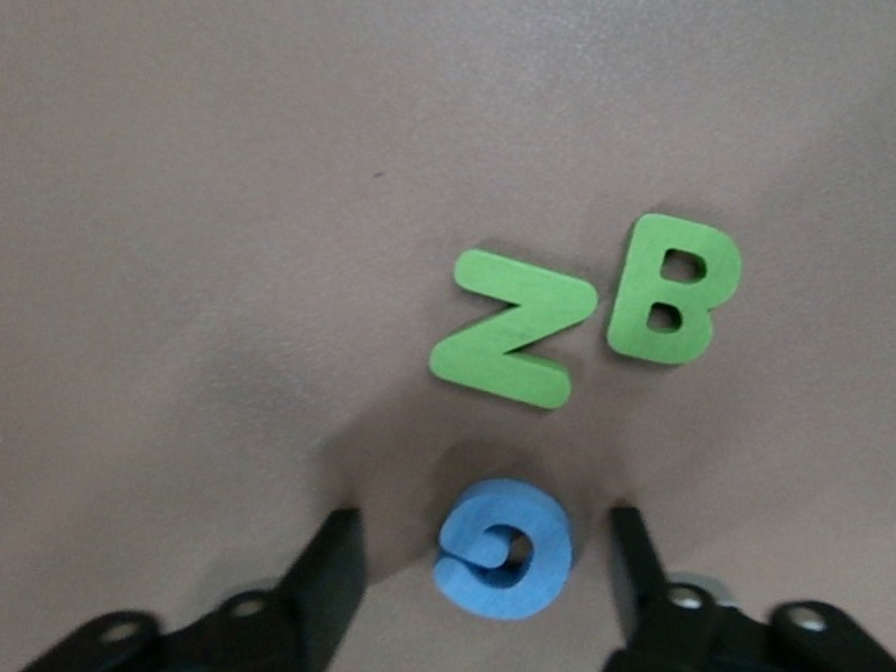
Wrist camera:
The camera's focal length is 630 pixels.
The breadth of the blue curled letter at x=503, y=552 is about 0.030 m.
